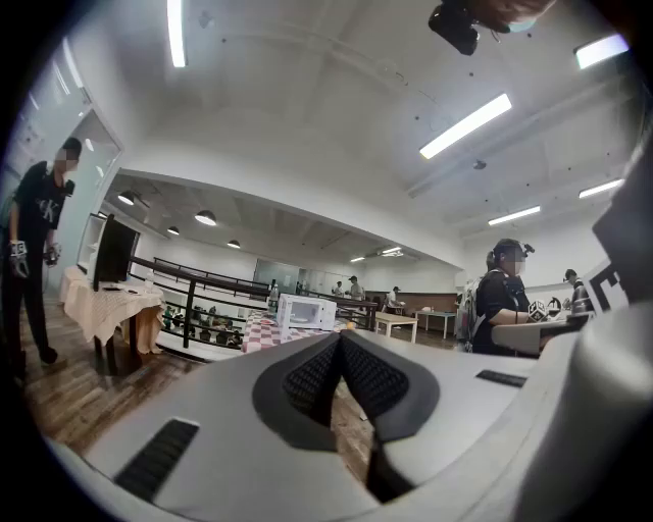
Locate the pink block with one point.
no pink block in this image

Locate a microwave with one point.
[306, 313]

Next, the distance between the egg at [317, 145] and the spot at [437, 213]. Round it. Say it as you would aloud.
can't see any egg

